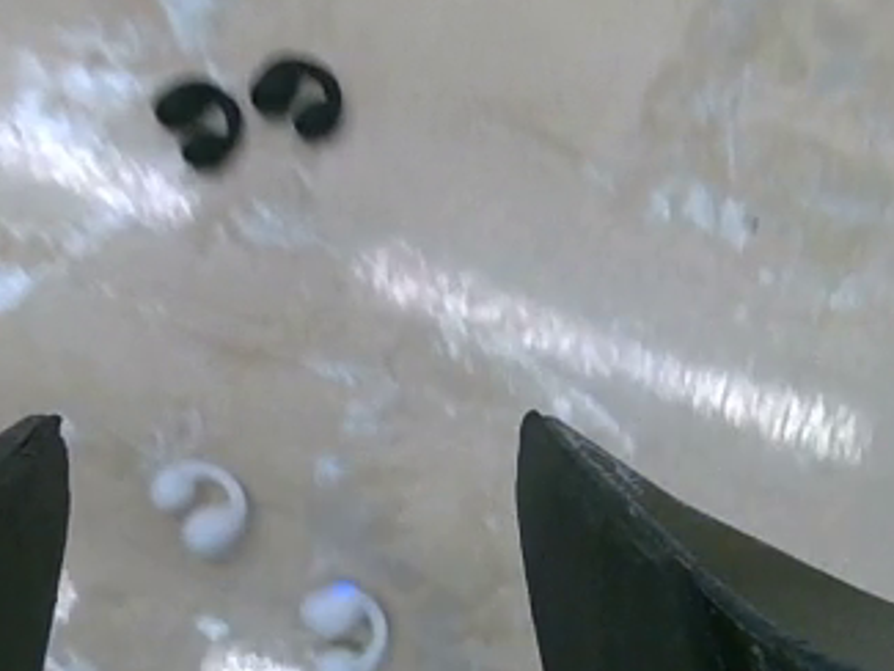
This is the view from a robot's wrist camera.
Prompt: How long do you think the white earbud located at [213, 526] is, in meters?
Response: 0.027 metres

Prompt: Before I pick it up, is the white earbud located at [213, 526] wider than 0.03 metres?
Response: no

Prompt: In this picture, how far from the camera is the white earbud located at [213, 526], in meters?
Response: 0.289 metres

